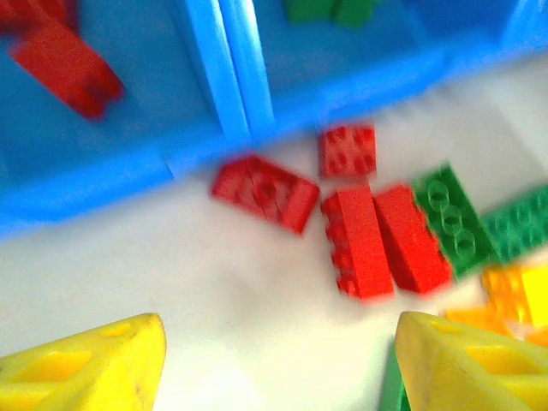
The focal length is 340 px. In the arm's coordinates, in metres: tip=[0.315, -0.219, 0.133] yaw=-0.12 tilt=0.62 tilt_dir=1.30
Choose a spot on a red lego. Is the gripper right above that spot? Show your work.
Red lego: pixel (419, 267)
Where the gripper would land: (260, 292)
Error right in the image ≈ 0.086 m
Error up in the image ≈ 0.014 m
Image right, in the arm's axes = (cos(yaw), sin(yaw)) = (cos(-0.12), sin(-0.12)) = (0.993, -0.120)
Image up, in the arm's axes = (-sin(yaw), cos(yaw)) = (0.120, 0.993)
Move = error right * image right + error up * image up = 0.086 * (0.993, -0.120) + 0.014 * (0.120, 0.993) = (0.087, 0.004) m
Target = tip + move = (0.315, -0.219) + (0.087, 0.004) = (0.402, -0.215) m
Distance to move = sqrt(0.087^2 + 0.004^2) = 0.087 m
Lined up (within 0.02 m)? 0.087 >= 0.02, so no
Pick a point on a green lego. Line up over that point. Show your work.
Green lego: pixel (465, 240)
Where the gripper would land: (260, 292)
Error right in the image ≈ 0.120 m
Error up in the image ≈ 0.030 m
Image right, in the arm's axes = (cos(yaw), sin(yaw)) = (cos(-0.12), sin(-0.12)) = (0.993, -0.120)
Image up, in the arm's axes = (-sin(yaw), cos(yaw)) = (0.120, 0.993)
Move = error right * image right + error up * image up = 0.120 * (0.993, -0.120) + 0.030 * (0.120, 0.993) = (0.123, 0.015) m
Target = tip + move = (0.315, -0.219) + (0.123, 0.015) = (0.438, -0.204) m
Distance to move = sqrt(0.123^2 + 0.015^2) = 0.124 m
Lined up to begin with (within 0.02 m)? 0.124 >= 0.02, so no
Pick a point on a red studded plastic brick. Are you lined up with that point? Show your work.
Red studded plastic brick: pixel (250, 183)
Where the gripper would land: (260, 292)
Error right in the image ≈ -0.007 m
Error up in the image ≈ 0.064 m
Image right, in the arm's axes = (cos(yaw), sin(yaw)) = (cos(-0.12), sin(-0.12)) = (0.993, -0.120)
Image up, in the arm's axes = (-sin(yaw), cos(yaw)) = (0.120, 0.993)
Move = error right * image right + error up * image up = -0.007 * (0.993, -0.120) + 0.064 * (0.120, 0.993) = (0.001, 0.064) m
Target = tip + move = (0.315, -0.219) + (0.001, 0.064) = (0.316, -0.155) m
Distance to move = sqrt(0.001^2 + 0.064^2) = 0.064 m
Lined up (within 0.02 m)? 0.064 >= 0.02, so no
